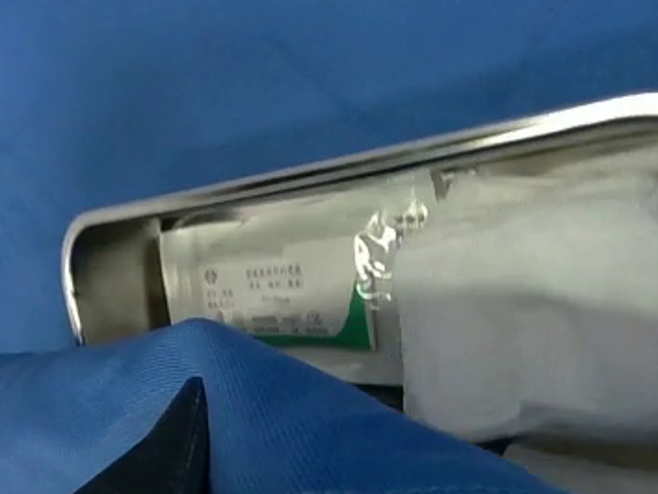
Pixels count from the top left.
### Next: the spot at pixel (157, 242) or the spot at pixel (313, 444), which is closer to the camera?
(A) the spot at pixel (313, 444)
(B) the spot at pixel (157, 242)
(A)

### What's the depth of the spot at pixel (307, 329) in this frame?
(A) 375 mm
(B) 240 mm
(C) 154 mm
(B)

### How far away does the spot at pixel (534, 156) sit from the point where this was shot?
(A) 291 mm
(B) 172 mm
(B)

